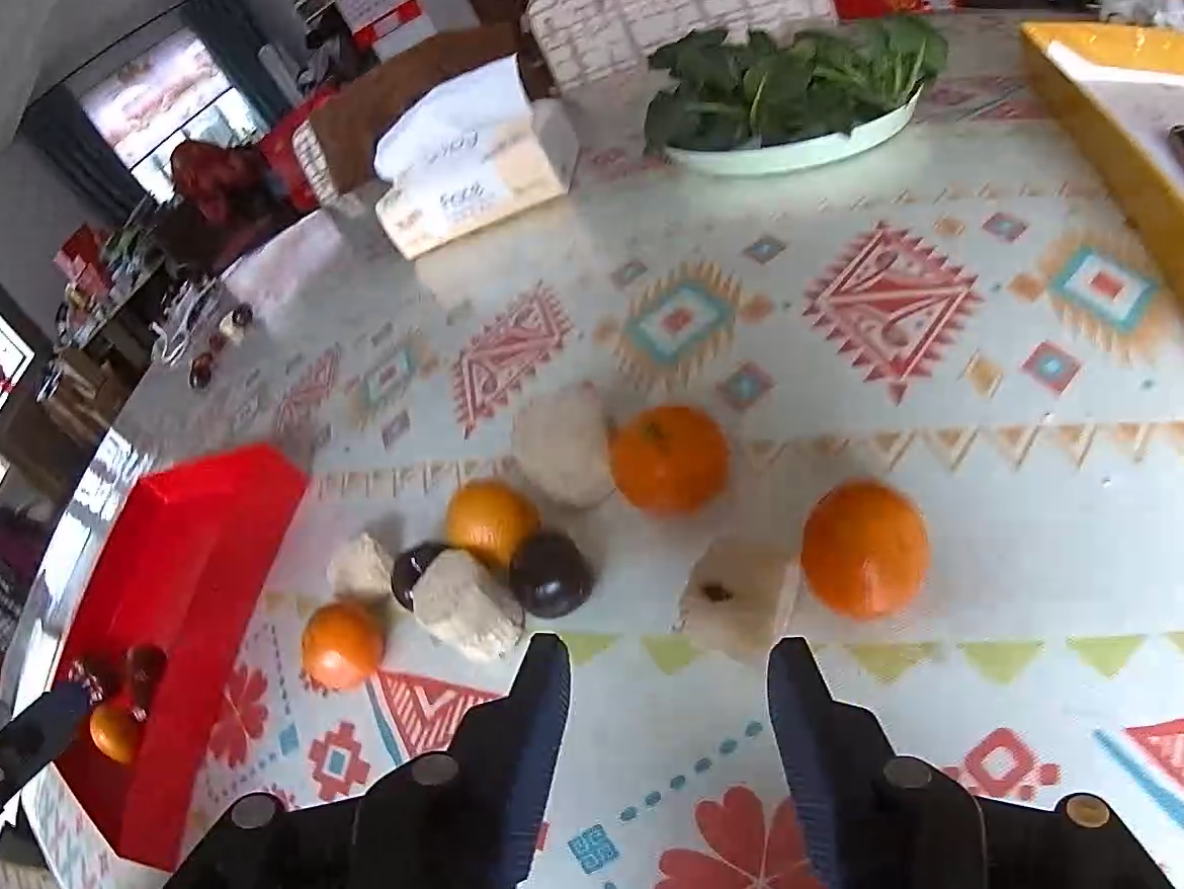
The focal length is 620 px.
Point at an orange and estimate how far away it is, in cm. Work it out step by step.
Pixel: (866, 552)
Edges: (865, 480), (865, 618)
Apparent size = 618 - 480 = 138 px
Real size ~ 3.5 cm
Depth = focal length * real size / apparent size = 620 * 3.5 / 138 = 15.7 cm
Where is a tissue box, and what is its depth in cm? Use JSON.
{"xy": [529, 159], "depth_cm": 36.8}
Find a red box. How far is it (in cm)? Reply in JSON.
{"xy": [197, 534], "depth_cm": 33.8}
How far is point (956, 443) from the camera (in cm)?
18.4
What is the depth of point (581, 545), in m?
0.217
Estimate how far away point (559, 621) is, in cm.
20.2
